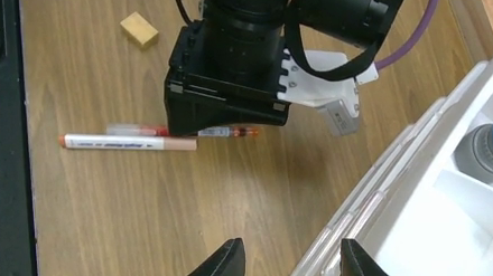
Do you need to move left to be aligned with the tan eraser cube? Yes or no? Yes
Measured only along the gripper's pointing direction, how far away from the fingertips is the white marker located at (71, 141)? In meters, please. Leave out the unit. 0.212
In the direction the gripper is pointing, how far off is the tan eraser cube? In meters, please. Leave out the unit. 0.324
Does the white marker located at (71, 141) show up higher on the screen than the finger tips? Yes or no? Yes
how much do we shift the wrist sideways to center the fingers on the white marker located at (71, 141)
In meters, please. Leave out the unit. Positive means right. -0.209
